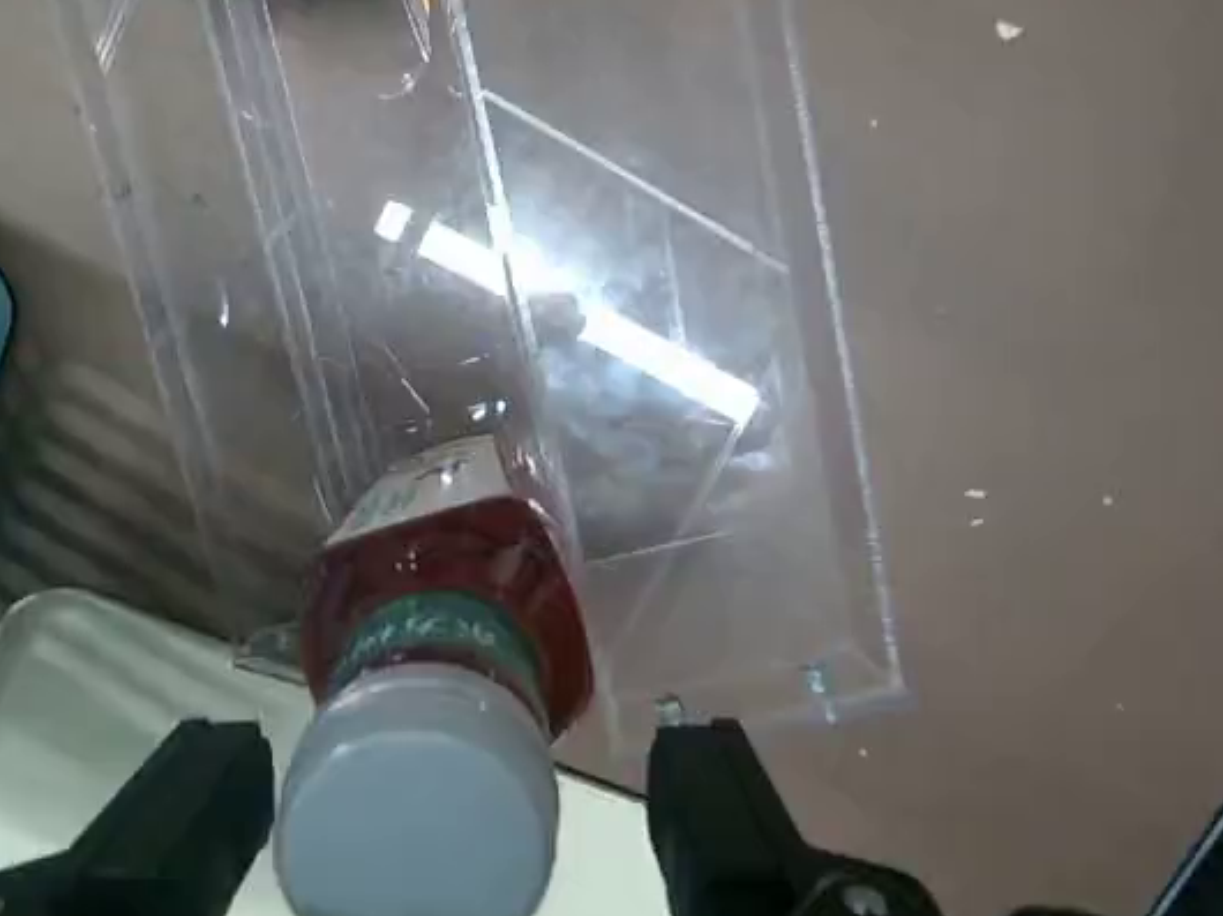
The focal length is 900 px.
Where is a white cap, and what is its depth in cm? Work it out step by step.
Pixel: (416, 820)
Edges: (285, 791), (554, 845)
Apparent size = √((554 − 285)² + (845 − 791)²) = 274 px
Actual size ≈ 3.8 cm
Depth = focal length × actual size / apparent size = 900 × 3.8 / 274 = 12.5 cm
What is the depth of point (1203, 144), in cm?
37.7
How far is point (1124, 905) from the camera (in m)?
0.43
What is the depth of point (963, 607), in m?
0.41
